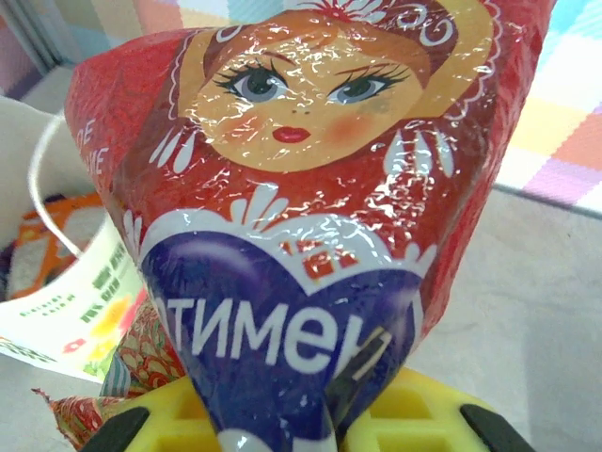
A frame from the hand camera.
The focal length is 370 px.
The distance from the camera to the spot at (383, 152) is 6.4 cm.
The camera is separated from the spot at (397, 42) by 8.1 cm.
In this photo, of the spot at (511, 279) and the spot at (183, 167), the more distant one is the spot at (511, 279).
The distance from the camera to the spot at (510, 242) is 57.5 cm.
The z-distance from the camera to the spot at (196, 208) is 6.2 cm.
